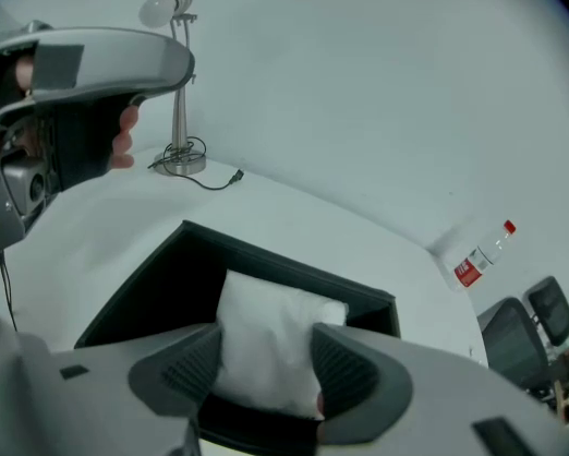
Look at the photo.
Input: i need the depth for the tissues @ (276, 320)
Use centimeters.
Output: The tissues @ (276, 320) sits about 9.3 cm away.
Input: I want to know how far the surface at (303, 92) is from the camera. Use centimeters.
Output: The depth is 34.6 cm.
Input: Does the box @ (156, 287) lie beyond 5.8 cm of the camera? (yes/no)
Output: Yes.
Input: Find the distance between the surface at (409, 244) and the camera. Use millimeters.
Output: About 406 mm.
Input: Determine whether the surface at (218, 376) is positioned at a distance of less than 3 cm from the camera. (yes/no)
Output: No.
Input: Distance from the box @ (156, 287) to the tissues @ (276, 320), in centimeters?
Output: approx 9.8 cm
